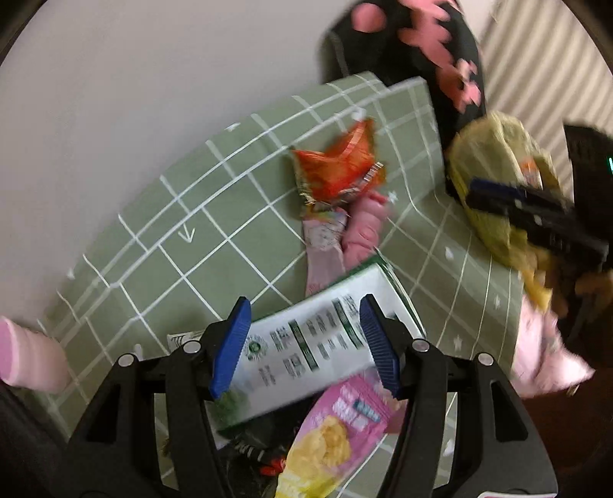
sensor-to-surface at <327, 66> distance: 21.5 cm.
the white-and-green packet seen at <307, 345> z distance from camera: 12.3 cm.
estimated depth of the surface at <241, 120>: 18.6 cm.
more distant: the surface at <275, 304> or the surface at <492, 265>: The surface at <492, 265>.
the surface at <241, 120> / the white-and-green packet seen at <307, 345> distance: 19.0 cm.
